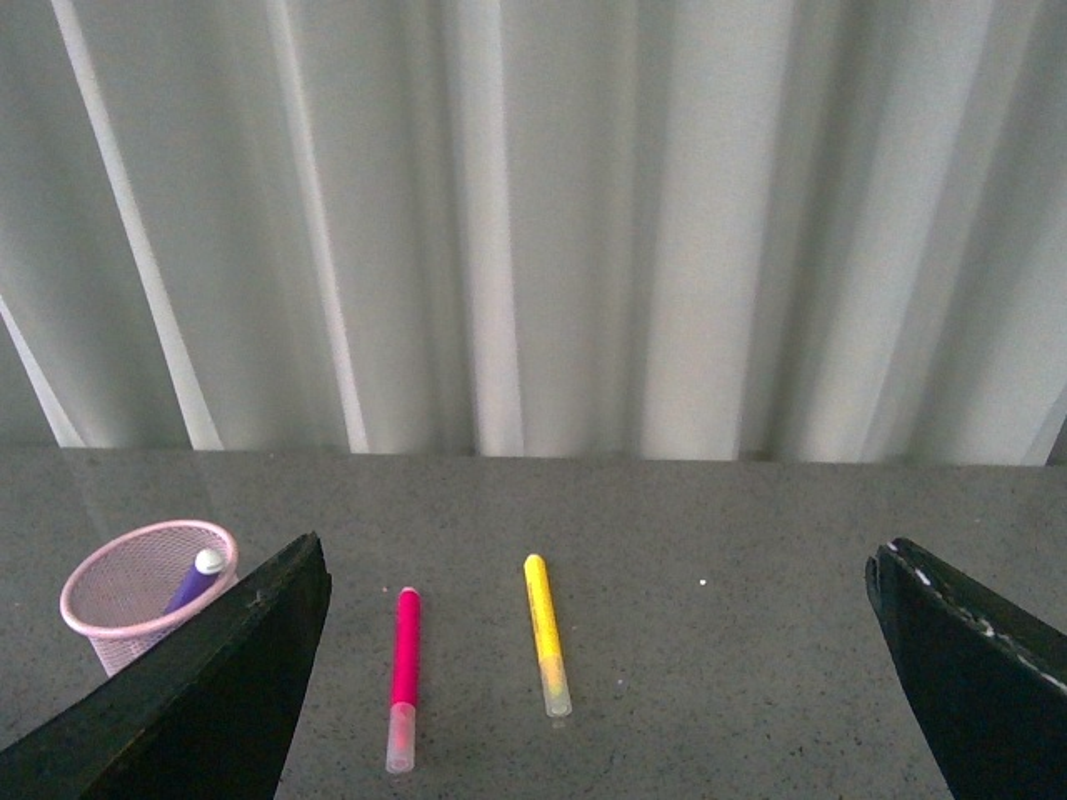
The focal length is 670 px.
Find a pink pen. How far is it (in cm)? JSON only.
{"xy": [405, 659], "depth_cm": 42.5}
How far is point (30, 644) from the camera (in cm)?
46.1
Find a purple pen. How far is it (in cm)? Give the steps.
Pixel: (209, 562)
Edges: (184, 606), (216, 551)
Apparent size = √((216 − 184)² + (606 − 551)²) = 64 px
Physical size ≈ 3.3 cm
Depth = focal length × physical size / apparent size = 670 × 3.3 / 64 = 34.5 cm
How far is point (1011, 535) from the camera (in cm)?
54.0
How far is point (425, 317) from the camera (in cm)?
62.1
